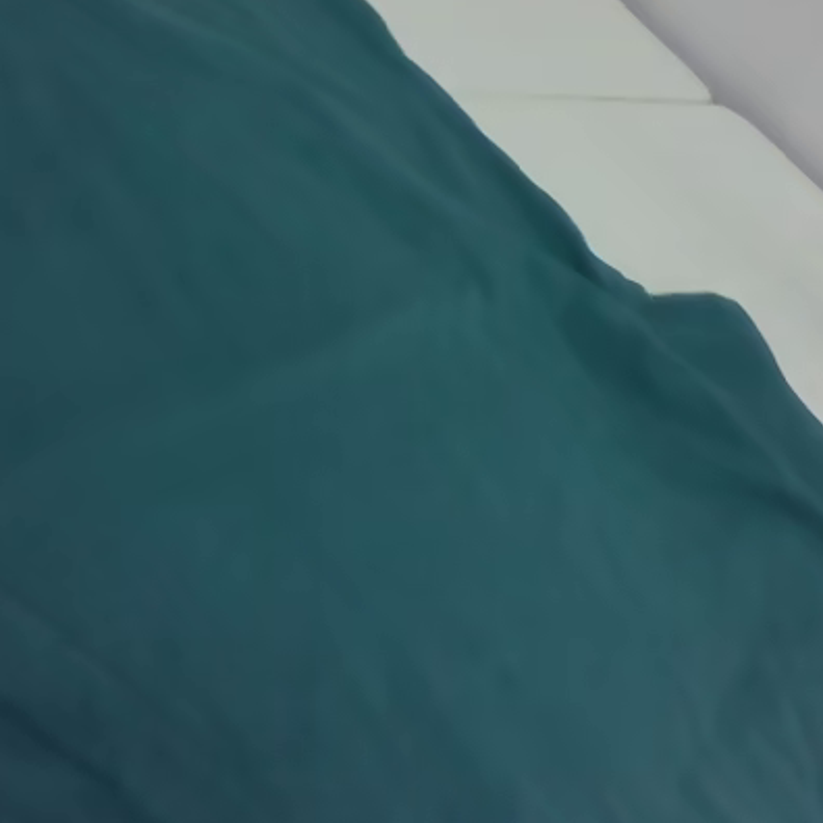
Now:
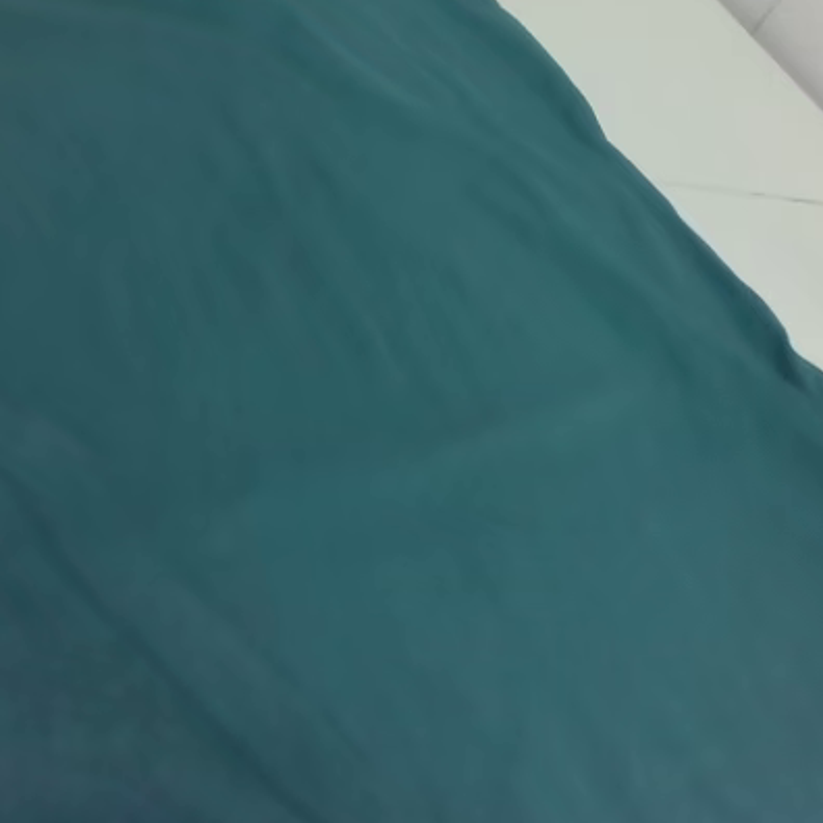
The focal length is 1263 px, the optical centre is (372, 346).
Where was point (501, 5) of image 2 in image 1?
out of view
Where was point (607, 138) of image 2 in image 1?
[406, 54]
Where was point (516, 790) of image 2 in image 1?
[313, 713]
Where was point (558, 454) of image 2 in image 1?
[355, 378]
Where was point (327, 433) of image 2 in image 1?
[108, 384]
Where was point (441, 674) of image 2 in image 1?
[235, 610]
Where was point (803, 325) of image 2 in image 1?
[604, 224]
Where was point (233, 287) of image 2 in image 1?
[1, 244]
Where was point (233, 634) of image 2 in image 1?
[10, 600]
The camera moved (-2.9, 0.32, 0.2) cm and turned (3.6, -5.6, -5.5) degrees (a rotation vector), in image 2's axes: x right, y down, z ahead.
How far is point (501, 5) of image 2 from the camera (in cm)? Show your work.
Same point in image 1: out of view, so can't triangulate
Depth by eye ≈ 71.2 cm
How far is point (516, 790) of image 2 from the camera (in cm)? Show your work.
Same point in image 1: (313, 713)
Lens distortion: small
With the camera's turn undone = (313, 713) rotated by (-3.6, 5.6, 5.5) degrees = (397, 799)
Shift in x = 397 - 516 = -119 px
Pixels from centre = 397 - 372 = 25 px
Depth = (focal length × move right - pixels from centre × move ahead) / shift = (1263 × (-2.9) - 25 × 0.2) / (-119) = (-3662.7 - 5) / (-119) = -3667.7 / (-119) = 30.8 cm
